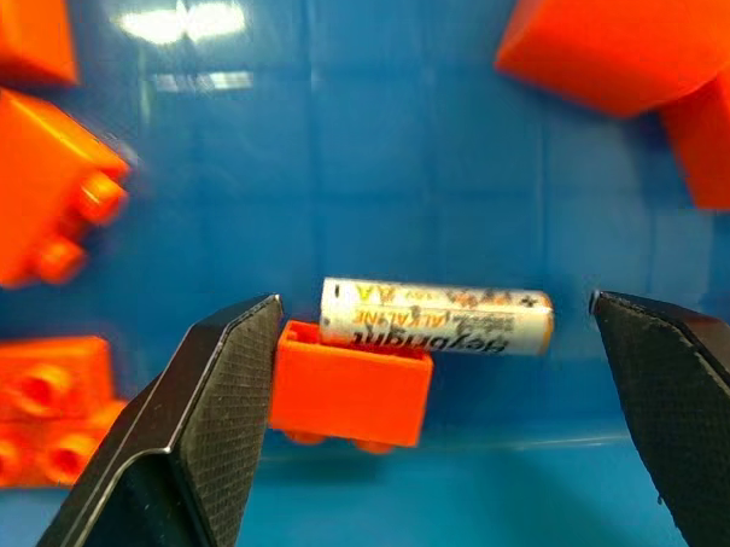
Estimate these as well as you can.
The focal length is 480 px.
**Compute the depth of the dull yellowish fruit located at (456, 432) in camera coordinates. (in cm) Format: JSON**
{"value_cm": null}

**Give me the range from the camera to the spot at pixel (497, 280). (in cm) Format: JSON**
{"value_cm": 11.2}

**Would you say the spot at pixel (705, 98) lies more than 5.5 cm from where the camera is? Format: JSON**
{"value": true}

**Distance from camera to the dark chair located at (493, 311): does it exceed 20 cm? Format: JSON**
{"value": null}

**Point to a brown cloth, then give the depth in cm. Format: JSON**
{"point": null, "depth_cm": null}

